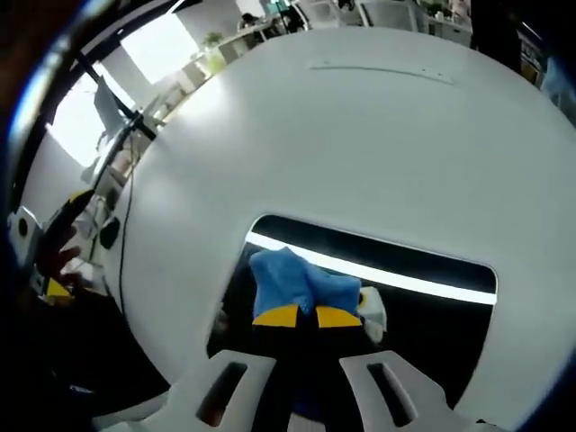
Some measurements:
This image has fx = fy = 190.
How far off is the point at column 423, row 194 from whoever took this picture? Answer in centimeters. 14.3 centimeters.
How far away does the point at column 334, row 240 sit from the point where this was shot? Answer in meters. 0.149 meters.
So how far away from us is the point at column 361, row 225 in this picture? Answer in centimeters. 15.1 centimeters.
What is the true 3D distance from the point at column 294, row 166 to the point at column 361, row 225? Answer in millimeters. 96 millimeters.
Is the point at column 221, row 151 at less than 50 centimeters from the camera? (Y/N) Y.
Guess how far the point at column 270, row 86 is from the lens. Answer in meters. 0.310 meters.
